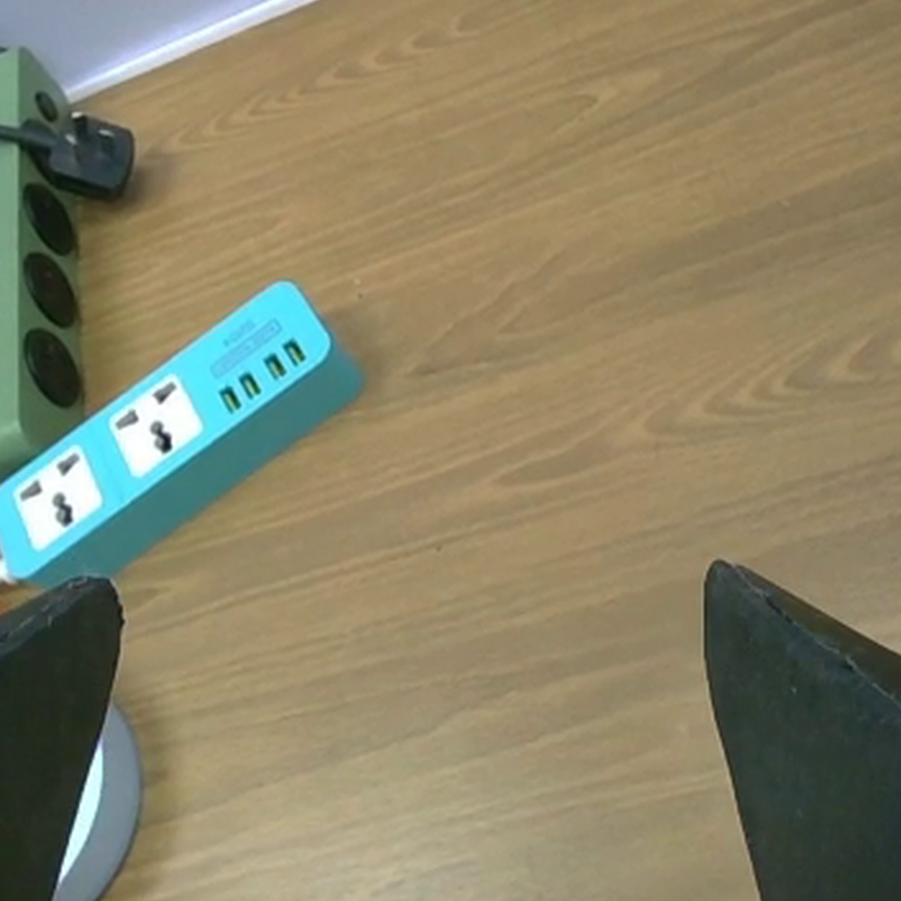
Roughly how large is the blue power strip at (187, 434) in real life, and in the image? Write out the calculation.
True size ≈ 15.6 cm
Edge pixels: (8, 566), (328, 331)
Size in the image = sqrt((328 - 8)^2 + (566 - 331)^2) = 397 px
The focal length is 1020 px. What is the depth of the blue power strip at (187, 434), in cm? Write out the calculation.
Depth = focal length * true size / size in the image = 1020 * 15.6 / 397 = 40.1 cm
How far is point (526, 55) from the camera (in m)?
0.464
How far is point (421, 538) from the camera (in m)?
0.377
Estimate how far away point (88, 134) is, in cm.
48.3
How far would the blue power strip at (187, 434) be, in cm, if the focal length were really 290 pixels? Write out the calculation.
Depth = focal length * true size / size in the image = 290 * 15.6 / 397 = 11.4 cm
